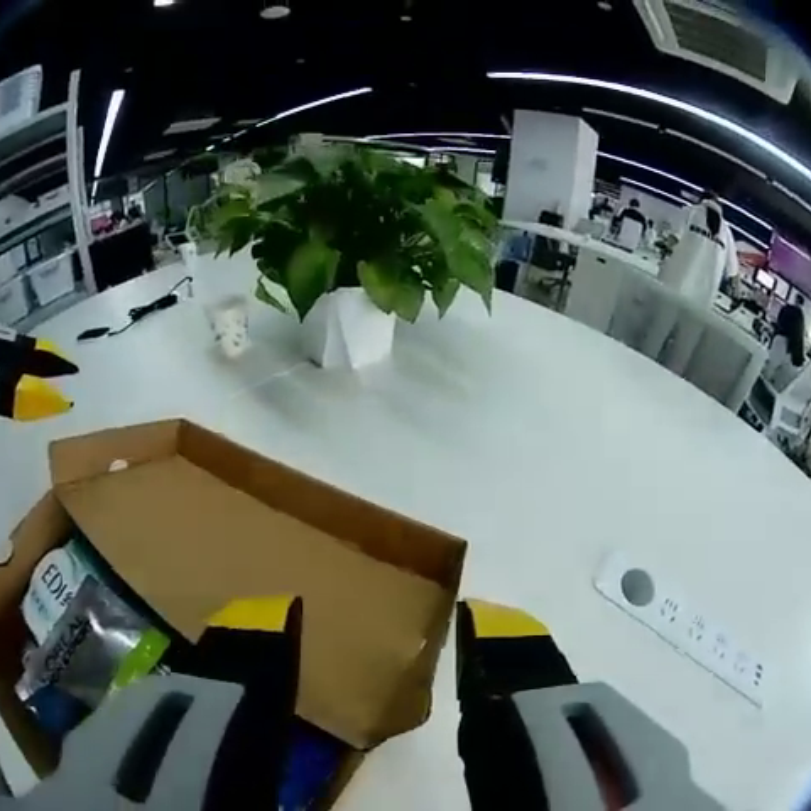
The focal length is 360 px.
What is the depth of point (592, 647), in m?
0.21
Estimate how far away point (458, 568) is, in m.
0.23
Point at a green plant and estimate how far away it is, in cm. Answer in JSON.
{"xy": [335, 218], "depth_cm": 33.4}
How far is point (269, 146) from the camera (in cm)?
455.2
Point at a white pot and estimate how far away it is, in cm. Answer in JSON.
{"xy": [347, 333], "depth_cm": 44.8}
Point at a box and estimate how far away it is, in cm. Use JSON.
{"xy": [203, 524], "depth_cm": 24.1}
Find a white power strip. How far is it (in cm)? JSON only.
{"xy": [627, 583], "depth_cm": 24.6}
